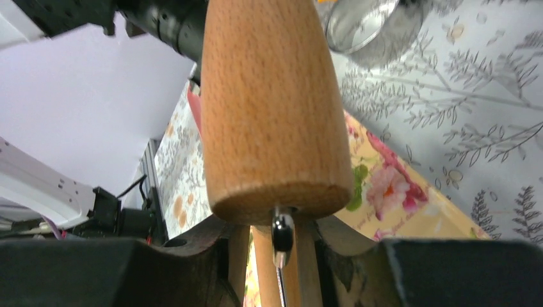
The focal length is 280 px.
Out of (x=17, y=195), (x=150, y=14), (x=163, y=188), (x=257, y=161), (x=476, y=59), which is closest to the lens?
(x=257, y=161)

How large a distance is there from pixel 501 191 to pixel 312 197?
0.139m

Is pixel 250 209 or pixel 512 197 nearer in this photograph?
pixel 250 209

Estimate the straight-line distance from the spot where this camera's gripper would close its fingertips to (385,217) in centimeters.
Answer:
9.1

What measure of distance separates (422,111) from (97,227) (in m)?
0.528

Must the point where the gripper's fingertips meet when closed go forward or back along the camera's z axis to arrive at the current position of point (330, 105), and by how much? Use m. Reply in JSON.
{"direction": "back", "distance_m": 0.076}

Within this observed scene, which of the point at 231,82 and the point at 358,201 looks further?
the point at 358,201

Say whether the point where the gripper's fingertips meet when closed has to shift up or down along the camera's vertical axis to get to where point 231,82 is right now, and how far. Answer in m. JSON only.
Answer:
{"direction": "up", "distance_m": 0.037}

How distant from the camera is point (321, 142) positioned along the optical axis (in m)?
0.067

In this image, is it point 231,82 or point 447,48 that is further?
point 447,48

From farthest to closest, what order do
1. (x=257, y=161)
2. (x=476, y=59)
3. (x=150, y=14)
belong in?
(x=150, y=14) > (x=476, y=59) > (x=257, y=161)

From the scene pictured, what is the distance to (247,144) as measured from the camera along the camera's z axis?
2.56 inches

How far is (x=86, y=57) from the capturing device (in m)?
0.634

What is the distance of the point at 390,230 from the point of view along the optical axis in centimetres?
18.6

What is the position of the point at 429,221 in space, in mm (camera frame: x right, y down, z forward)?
(95, 40, 168)

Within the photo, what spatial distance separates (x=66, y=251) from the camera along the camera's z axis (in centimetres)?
3.3

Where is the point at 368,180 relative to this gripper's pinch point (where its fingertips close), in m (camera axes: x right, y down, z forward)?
(0.072, -0.001, 0.058)

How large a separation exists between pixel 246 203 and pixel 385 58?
20.9cm

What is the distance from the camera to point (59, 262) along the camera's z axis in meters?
0.032

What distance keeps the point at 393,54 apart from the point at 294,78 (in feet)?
0.616

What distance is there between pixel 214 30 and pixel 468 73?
172 millimetres

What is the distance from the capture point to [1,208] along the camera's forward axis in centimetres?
70.5

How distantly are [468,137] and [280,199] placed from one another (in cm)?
15.5

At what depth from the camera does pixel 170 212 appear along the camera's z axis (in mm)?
533

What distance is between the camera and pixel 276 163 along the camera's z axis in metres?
0.063

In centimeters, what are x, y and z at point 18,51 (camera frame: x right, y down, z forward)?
(-53.8, -22.2, 57.7)

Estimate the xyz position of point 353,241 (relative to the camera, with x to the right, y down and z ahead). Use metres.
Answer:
(0.021, 0.023, 0.074)
